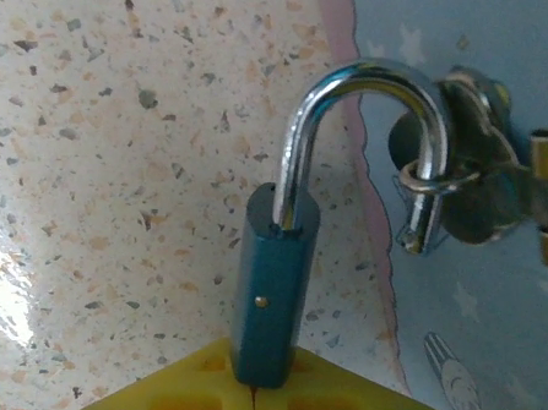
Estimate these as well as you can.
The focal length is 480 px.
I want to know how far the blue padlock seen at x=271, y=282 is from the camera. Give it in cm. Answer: 6.6
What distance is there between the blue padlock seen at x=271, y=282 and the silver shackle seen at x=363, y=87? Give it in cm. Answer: 2.8
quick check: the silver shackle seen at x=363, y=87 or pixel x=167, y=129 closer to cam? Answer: silver shackle seen at x=363, y=87
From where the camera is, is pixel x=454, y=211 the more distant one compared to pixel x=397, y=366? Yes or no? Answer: No.
